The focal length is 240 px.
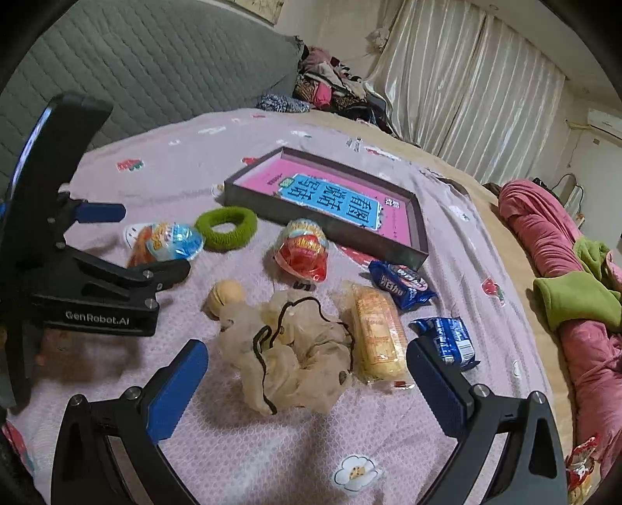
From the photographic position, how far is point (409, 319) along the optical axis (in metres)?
0.233

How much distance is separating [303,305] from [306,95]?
1.827 metres

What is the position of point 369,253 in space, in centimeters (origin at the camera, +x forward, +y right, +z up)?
(31.5, 8.1, 2.4)

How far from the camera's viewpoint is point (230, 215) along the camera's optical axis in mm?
287

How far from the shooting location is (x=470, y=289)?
30.5 cm

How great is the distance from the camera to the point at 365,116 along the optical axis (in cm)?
165.8

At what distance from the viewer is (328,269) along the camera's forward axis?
0.881 ft

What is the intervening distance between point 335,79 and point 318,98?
0.307 meters

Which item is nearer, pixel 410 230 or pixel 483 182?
pixel 410 230

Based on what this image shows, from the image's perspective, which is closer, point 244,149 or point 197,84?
point 244,149

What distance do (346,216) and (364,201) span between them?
8.2cm

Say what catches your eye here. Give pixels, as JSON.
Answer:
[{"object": "beige pouch", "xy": [296, 350]}]

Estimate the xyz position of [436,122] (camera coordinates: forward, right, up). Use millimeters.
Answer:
(1952, 1393, 1625)

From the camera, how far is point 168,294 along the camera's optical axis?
186mm

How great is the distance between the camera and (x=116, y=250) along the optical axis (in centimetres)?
19.6

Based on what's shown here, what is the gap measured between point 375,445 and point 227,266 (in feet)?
0.681

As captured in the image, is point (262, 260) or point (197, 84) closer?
point (262, 260)

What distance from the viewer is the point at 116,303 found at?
0.086 metres
